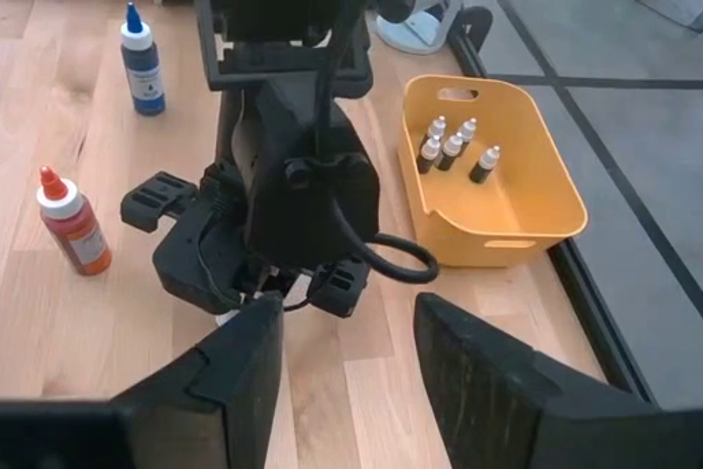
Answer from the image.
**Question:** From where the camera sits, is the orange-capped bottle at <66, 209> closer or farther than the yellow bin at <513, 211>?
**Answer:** closer

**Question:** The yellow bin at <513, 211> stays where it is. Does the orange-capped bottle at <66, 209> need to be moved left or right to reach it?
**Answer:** right

